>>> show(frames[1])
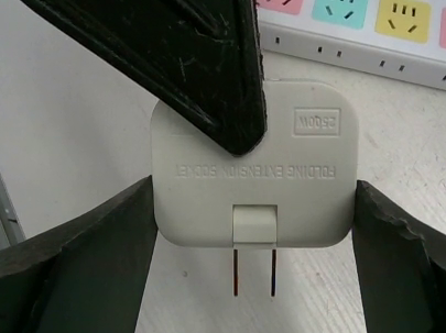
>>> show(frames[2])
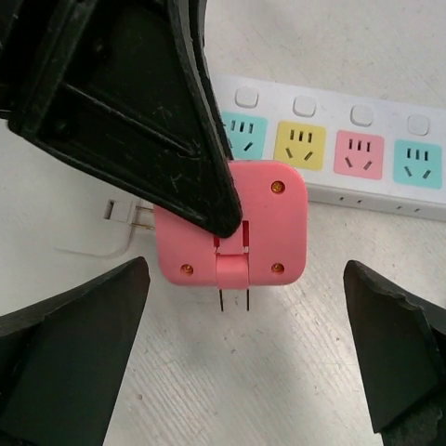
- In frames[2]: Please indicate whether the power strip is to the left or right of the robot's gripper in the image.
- right
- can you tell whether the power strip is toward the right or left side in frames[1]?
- right
